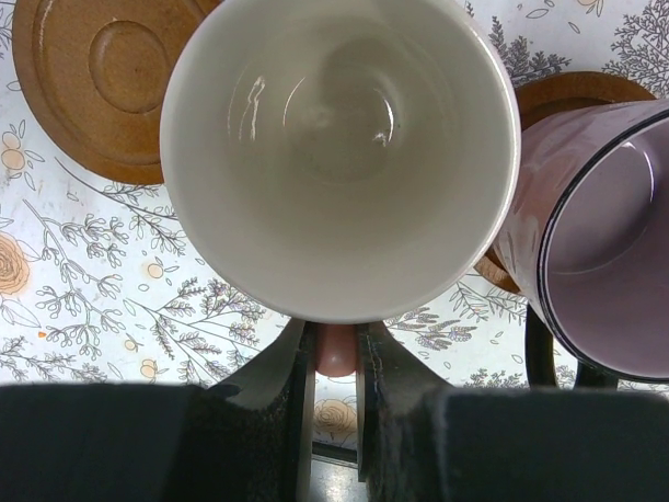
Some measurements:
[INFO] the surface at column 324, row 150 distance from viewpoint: 15.5 centimetres
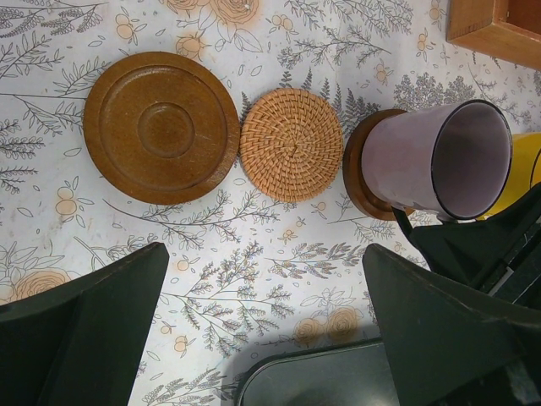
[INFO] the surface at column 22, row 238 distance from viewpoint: 22.0 centimetres
